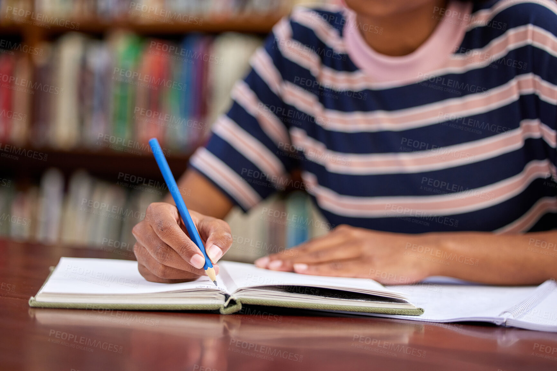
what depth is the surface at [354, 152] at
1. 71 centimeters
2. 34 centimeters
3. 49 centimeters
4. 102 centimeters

4

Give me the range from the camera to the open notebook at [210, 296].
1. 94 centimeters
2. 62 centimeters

2

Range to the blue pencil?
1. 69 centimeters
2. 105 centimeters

1

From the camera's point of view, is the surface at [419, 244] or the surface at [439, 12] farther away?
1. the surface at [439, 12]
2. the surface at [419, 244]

1

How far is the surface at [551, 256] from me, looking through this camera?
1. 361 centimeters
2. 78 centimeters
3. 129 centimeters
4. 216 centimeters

2

